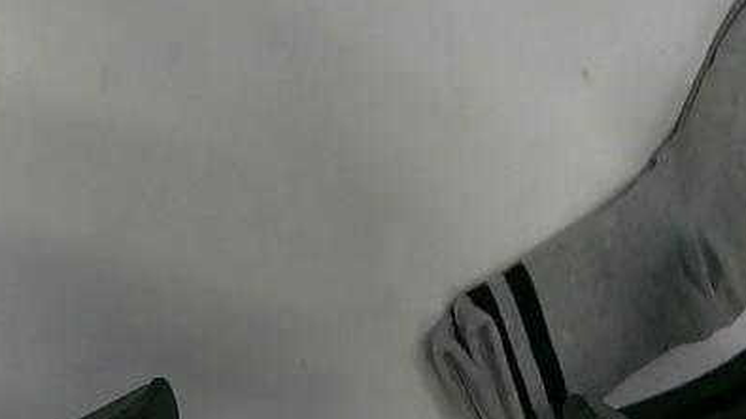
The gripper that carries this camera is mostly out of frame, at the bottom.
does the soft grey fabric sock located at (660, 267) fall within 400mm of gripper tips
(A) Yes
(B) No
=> (A) Yes
